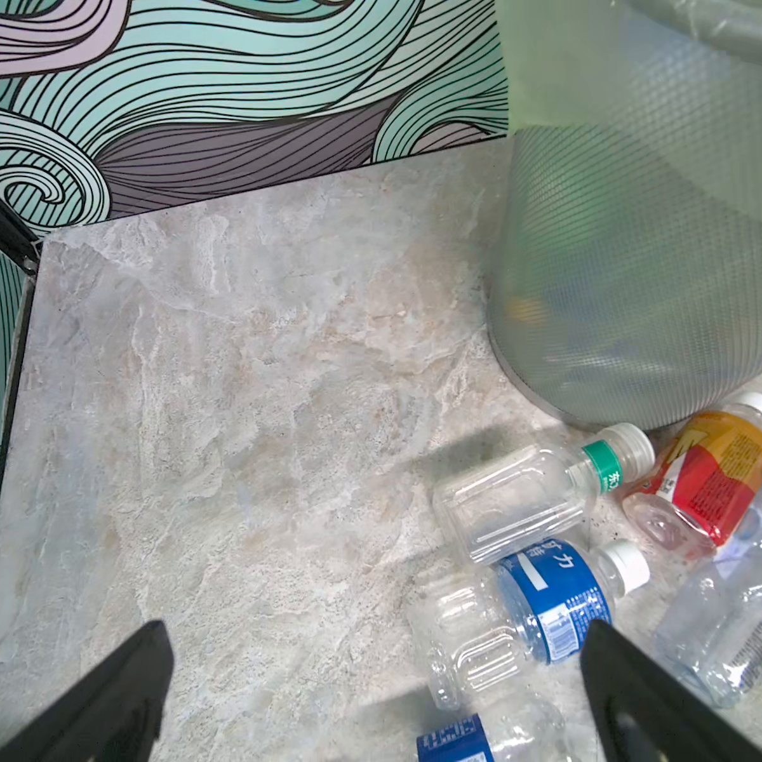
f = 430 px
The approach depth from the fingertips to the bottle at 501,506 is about 7.9 in.
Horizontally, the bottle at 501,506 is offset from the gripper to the right.
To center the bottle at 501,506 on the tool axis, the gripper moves 3.9 in to the right and 5.7 in down.
